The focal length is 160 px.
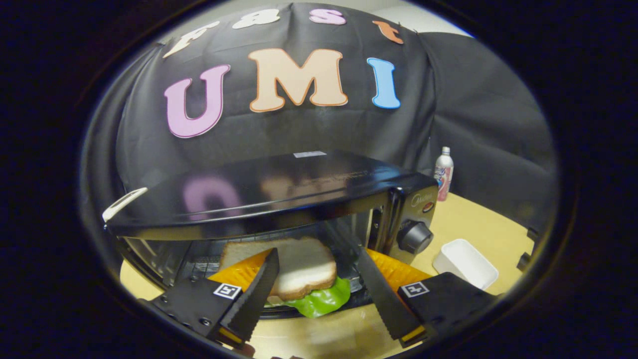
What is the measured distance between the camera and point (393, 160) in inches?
28.47

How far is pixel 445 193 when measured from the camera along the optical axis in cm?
42.0

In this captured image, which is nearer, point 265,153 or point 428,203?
point 428,203

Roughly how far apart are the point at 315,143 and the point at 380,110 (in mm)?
346

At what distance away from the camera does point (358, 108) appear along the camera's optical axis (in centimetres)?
57.6

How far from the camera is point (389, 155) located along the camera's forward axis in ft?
2.318

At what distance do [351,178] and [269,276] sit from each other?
0.363 feet

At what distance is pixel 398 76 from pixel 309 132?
23.04 inches

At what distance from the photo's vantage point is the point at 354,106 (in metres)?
0.569

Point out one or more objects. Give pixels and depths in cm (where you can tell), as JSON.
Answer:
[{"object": "sandwich", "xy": [299, 271], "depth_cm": 12.4}, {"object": "toaster oven", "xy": [278, 195]}]

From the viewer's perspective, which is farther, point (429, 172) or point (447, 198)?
point (429, 172)

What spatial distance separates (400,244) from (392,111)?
0.728 metres

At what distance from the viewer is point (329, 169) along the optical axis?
16.3 centimetres

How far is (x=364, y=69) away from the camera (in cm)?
50.8

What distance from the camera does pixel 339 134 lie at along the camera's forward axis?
595 millimetres

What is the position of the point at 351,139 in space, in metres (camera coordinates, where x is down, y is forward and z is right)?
(-0.212, 0.620, 0.116)

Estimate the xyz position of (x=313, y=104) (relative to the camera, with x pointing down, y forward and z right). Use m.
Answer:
(-0.330, 0.513, -0.033)

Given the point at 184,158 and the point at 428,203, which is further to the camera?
the point at 184,158
